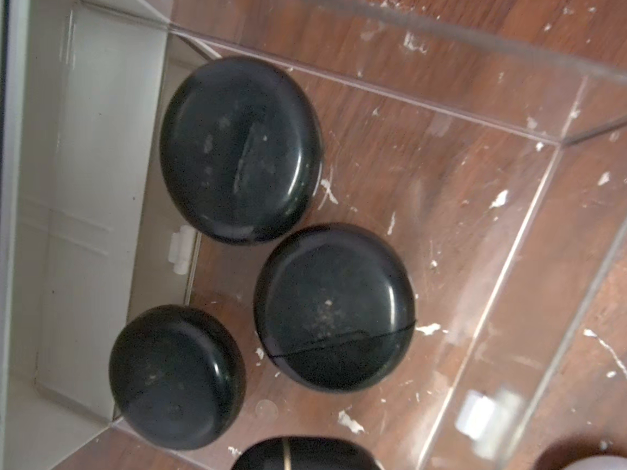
What is the distance between the camera and point (526, 257)?
[A] 4.0 cm [B] 15.5 cm [C] 7.8 cm
Answer: B
What depth does the camera see point (309, 293) at?
[A] 18.0 cm [B] 10.5 cm
Answer: B
Please report the distance between the lens and point (399, 7).
[A] 8.1 cm [B] 16.1 cm [C] 31.7 cm [D] 62.5 cm
Answer: B
How far does the camera sit from point (474, 217)?
[A] 7.1 cm [B] 10.6 cm [C] 15.8 cm
Answer: C
What's the depth to point (354, 142)?
[A] 16.7 cm [B] 10.0 cm
Answer: A
How far would I have to move to get from point (309, 293) to point (399, 7) in a straight line?
[A] 23.1 cm [B] 12.1 cm
Answer: B
How far does the camera sit from point (187, 369)?
[A] 11.2 cm [B] 18.2 cm
Answer: A
